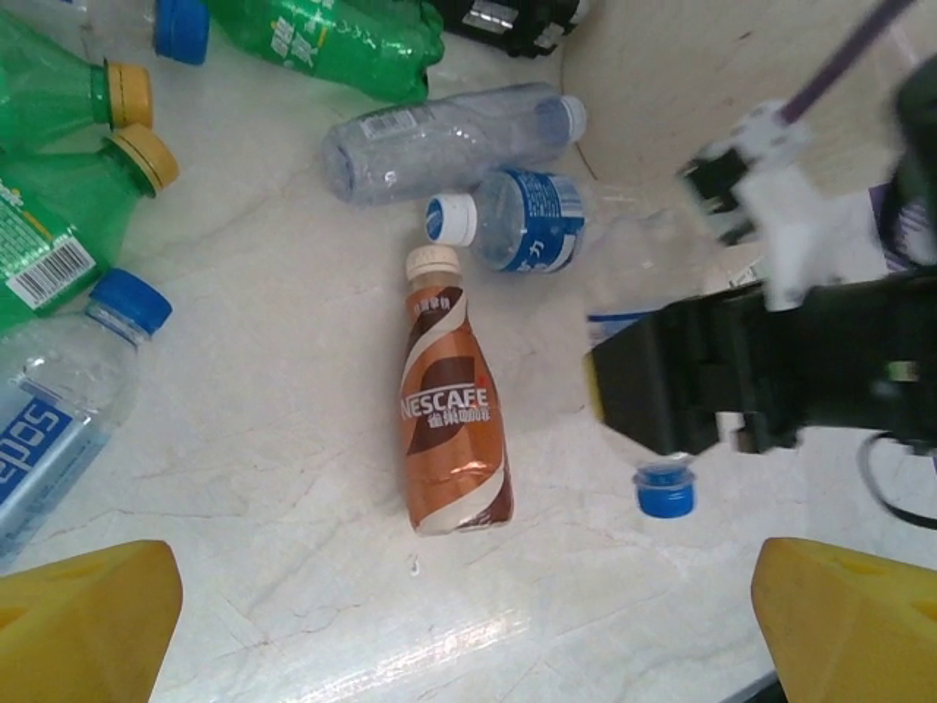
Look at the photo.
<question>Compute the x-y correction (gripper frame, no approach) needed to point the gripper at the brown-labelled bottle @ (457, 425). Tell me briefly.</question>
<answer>Go 0.002 m to the left and 0.094 m down.</answer>
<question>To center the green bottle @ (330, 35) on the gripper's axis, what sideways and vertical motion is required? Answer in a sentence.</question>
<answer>The gripper should go 0.071 m to the left and 0.091 m up.</answer>
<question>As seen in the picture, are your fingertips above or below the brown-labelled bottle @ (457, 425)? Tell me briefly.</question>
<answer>In the picture, the fingertips are below the brown-labelled bottle @ (457, 425).</answer>
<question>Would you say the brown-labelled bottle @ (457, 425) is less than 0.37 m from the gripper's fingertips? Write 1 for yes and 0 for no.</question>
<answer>1</answer>
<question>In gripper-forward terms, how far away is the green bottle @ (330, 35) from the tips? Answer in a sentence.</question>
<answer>Along the tool axis, the green bottle @ (330, 35) sits beyond the tool tip by 0.286 m.</answer>
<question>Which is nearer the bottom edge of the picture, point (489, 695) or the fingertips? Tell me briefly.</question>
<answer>Point (489, 695) is nearer the bottom of the picture than the fingertips.</answer>
